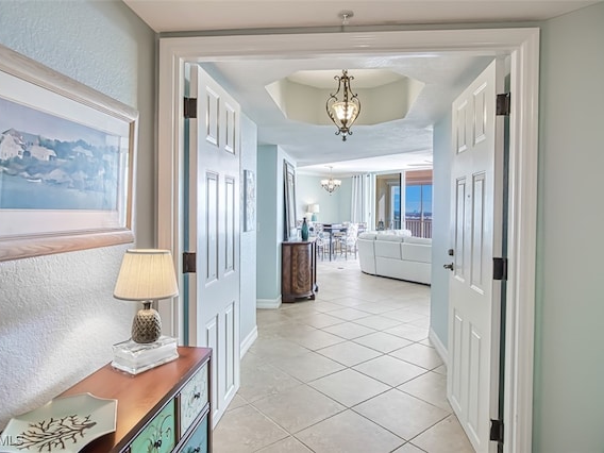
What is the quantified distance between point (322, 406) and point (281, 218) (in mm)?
3216

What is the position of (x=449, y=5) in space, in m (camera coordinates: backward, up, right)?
(-1.71, 0.96, 0.64)

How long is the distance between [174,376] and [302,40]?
62.7 inches

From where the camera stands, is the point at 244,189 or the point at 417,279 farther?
the point at 417,279

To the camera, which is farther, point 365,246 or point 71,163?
point 365,246

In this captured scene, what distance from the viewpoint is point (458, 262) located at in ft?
8.17

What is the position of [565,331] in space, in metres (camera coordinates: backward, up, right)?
(-1.82, -0.48, 1.21)

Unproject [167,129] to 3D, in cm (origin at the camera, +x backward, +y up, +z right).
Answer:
(-194, 49, -68)

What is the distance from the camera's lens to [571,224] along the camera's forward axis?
1.80 m

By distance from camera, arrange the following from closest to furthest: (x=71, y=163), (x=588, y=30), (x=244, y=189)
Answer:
(x=71, y=163) < (x=588, y=30) < (x=244, y=189)

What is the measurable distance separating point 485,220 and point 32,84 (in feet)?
6.60

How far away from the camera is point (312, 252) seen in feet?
19.5

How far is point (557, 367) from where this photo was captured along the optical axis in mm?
1832

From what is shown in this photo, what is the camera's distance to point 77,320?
1.36 m

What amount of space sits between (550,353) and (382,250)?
5.89 meters

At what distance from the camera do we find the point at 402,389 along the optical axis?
2953mm

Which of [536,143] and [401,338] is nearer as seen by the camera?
[536,143]

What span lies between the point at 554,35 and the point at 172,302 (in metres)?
2.22

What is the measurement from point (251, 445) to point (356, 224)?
9355 mm

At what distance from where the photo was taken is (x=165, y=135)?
1.94 m

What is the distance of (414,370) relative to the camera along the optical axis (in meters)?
3.31

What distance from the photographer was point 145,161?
6.12 feet

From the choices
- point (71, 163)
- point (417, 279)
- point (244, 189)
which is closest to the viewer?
point (71, 163)
